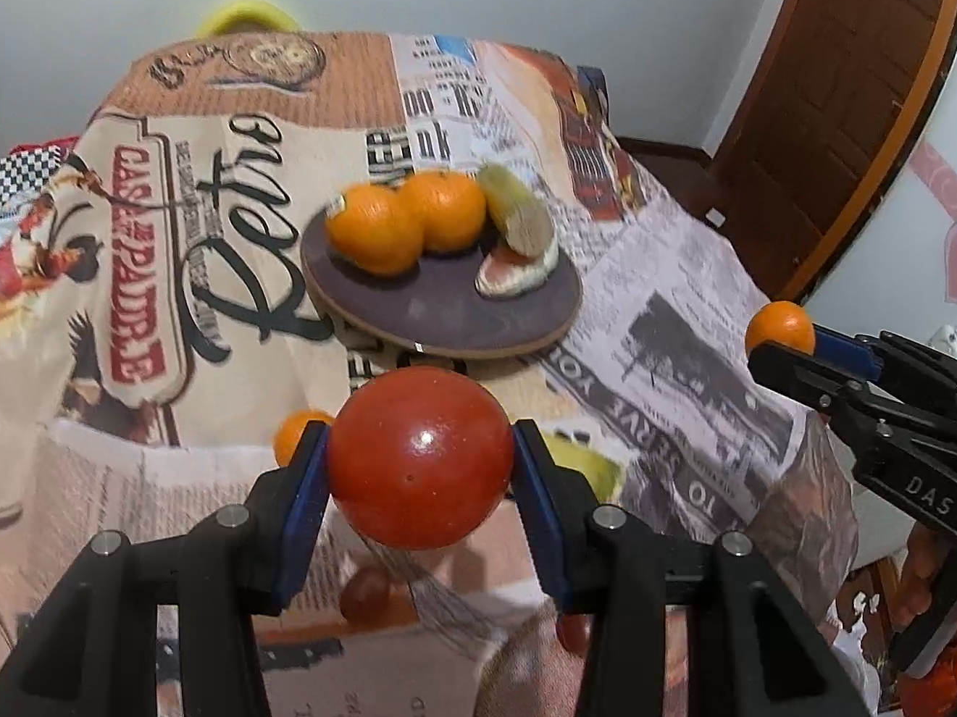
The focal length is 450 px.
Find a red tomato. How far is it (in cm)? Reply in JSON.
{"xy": [420, 450], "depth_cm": 9.5}
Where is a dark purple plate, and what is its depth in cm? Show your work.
Location: (432, 310)
Endpoints: (303, 270), (573, 317)
Apparent span = √((573 − 303)² + (317 − 270)²) = 274 px
Real span ≈ 16.9 cm
Distance from the camera = focal length × real span ÷ apparent span = 450 × 16.9 ÷ 274 = 27.8 cm
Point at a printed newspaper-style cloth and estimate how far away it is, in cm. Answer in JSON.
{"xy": [110, 371], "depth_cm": 20.7}
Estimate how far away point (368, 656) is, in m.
0.149
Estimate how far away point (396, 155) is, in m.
0.403
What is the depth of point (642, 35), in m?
1.300
